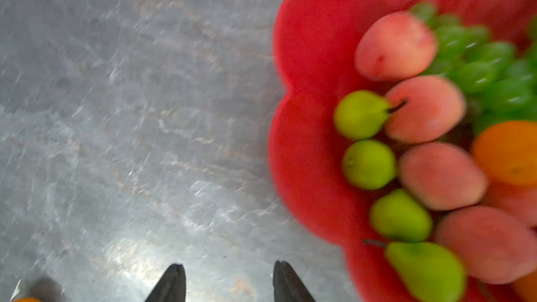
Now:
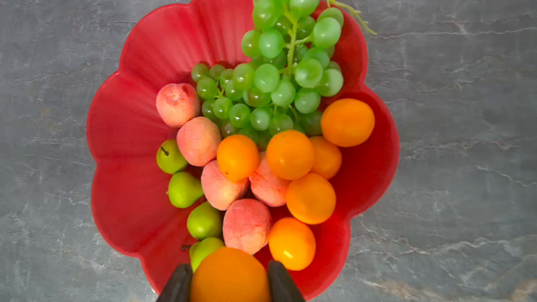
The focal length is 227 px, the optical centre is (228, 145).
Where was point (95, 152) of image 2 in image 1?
[284, 70]
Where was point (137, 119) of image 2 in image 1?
[322, 45]
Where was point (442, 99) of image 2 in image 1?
out of view
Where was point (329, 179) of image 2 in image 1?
out of view
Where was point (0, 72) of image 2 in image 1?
out of view
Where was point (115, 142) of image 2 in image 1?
[300, 66]
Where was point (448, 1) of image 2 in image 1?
out of view
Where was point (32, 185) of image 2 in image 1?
[94, 81]
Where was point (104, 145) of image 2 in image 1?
[291, 64]
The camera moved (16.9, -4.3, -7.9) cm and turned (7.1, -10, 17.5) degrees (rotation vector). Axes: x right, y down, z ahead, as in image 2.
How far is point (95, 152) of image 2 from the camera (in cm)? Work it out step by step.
Same point in image 1: (284, 70)
Lens distortion: small
Without the rotation = (284, 70) rotated by (-7.1, 10, -17.5) degrees = (303, 77)
Disparity in x = 303 - 95 = 208 px
Pixels from centre = 303 - 228 = 75 px
Depth = (focal length × move right - pixels from centre × move ahead) / disparity = (227 × 16.9 - 75 × (-7.9)) / 208 = (3836.3 - (-592.5)) / 208 = 4428.8 / 208 = 21.3 cm
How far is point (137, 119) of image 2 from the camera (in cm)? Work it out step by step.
Same point in image 1: (322, 45)
Lens distortion: small, but non-square pixels can throw off triangulation
Estimated depth ≈ 23.6 cm
